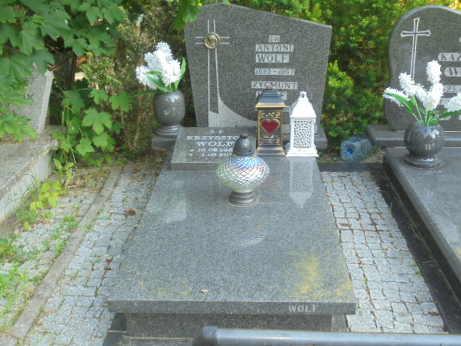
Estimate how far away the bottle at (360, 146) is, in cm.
382.4
